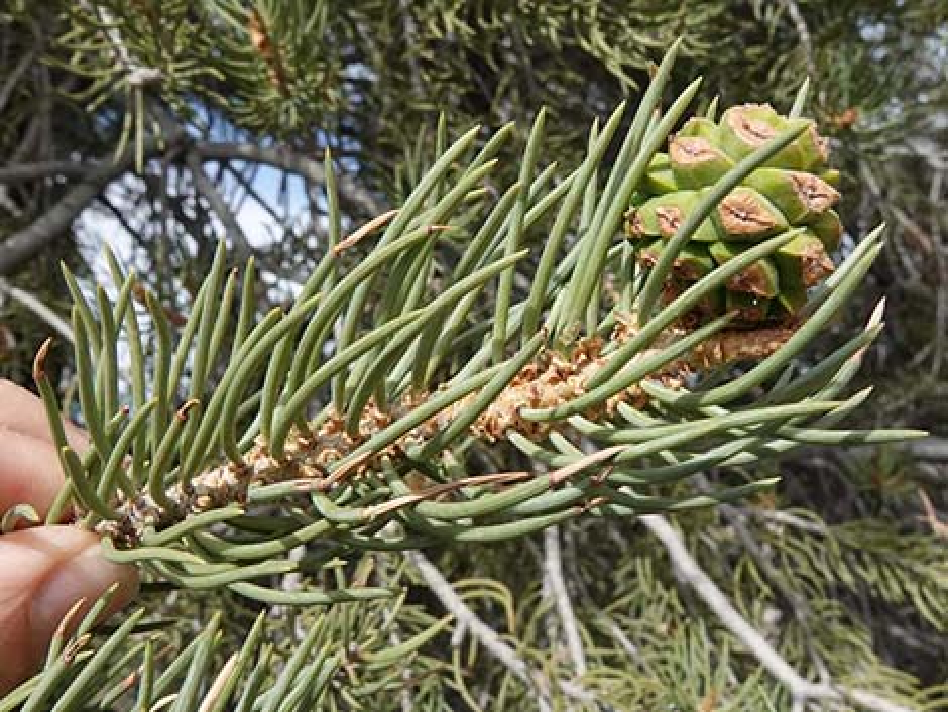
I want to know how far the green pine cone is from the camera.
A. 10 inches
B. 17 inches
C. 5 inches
A.
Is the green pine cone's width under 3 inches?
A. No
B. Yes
B.
